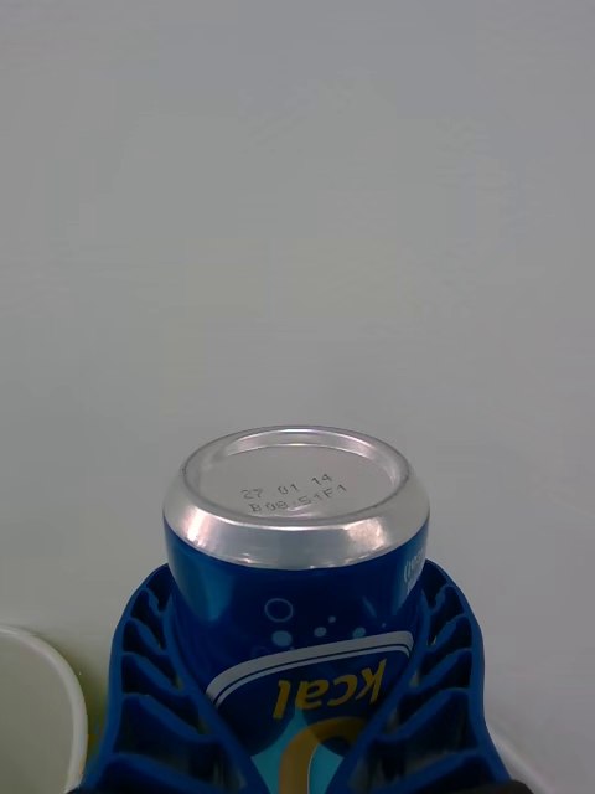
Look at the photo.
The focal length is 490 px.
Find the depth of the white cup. About 10.0 inches
